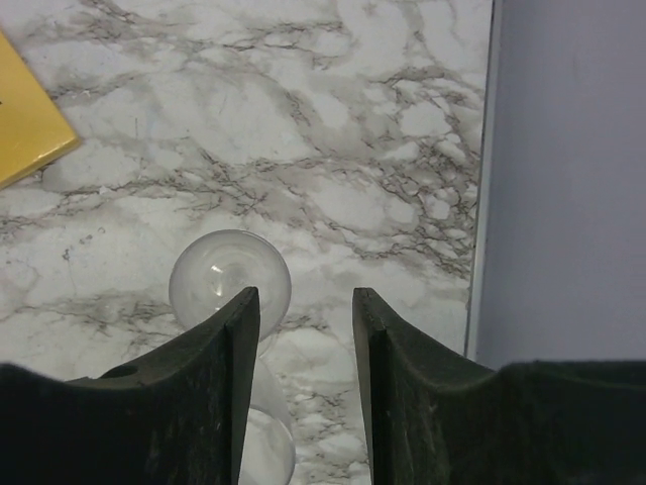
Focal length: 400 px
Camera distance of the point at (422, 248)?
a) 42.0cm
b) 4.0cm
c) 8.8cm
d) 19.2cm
a)
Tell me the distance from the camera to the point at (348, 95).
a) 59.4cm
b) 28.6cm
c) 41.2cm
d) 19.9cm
c)
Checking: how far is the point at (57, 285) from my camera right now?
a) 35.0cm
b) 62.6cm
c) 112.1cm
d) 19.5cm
a)
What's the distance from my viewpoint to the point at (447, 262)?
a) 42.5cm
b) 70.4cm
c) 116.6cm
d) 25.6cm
a)
